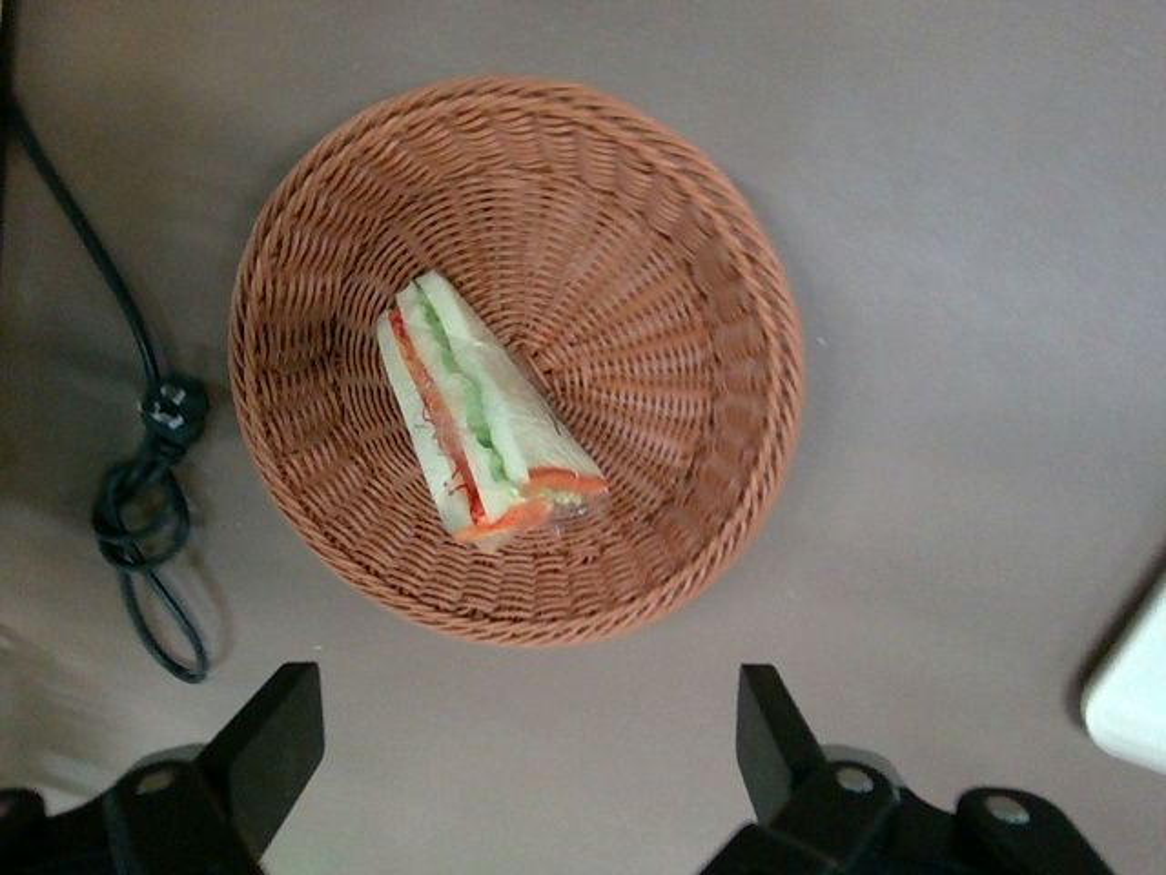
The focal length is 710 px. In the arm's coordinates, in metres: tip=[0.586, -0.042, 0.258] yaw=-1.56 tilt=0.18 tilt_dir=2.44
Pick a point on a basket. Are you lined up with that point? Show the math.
Basket: at (609, 254)
Where the gripper would land: (613, 413)
Offset right in the picture ≈ -0.003 m
Offset up in the picture ≈ 0.086 m
Picture right, in the arm's axes = (cos(yaw), sin(yaw)) = (cos(-1.56), sin(-1.56)) = (0.011, -1.000)
Picture up, in the arm's axes = (-sin(yaw), cos(yaw)) = (1.000, 0.011)
Move = offset right · picture right + offset up · picture up = -0.003 · (0.011, -1.000) + 0.086 · (1.000, 0.011) = (0.086, 0.004) m
Target = tip + move = (0.586, -0.042) + (0.086, 0.004) = (0.672, -0.038) m
Length of the move = √(0.086² + 0.004²) = 0.086 m
Lined up (within 0.02 m)? 0.086 ≥ 0.02, so no
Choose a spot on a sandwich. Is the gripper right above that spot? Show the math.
Sandwich: at (503, 465)
Where the gripper would land: (613, 413)
Offset right in the picture ≈ -0.040 m
Offset up in the picture ≈ 0.001 m
Picture right, in the arm's axes = (cos(yaw), sin(yaw)) = (cos(-1.56), sin(-1.56)) = (0.011, -1.000)
Picture up, in the arm's axes = (-sin(yaw), cos(yaw)) = (1.000, 0.011)
Move = offset right · picture right + offset up · picture up = -0.040 · (0.011, -1.000) + 0.001 · (1.000, 0.011) = (0.001, 0.040) m
Target = tip + move = (0.586, -0.042) + (0.001, 0.040) = (0.587, -0.002) m
Length of the move = √(0.001² + 0.040²) = 0.040 m
Lined up (within 0.02 m)? 0.040 ≥ 0.02, so no
